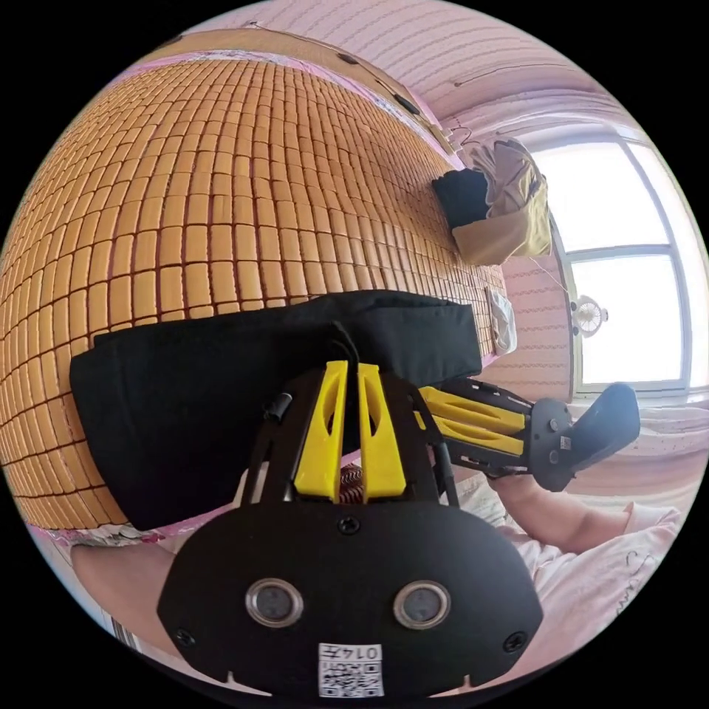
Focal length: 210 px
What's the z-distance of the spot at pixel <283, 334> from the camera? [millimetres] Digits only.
190
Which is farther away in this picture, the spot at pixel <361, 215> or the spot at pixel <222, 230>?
spot at pixel <361, 215>
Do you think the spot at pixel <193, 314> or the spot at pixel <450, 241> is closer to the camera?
spot at pixel <193, 314>
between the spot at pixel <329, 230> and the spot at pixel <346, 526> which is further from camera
spot at pixel <329, 230>
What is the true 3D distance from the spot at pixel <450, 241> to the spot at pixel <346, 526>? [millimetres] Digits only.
626
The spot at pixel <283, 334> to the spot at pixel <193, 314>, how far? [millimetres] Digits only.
87
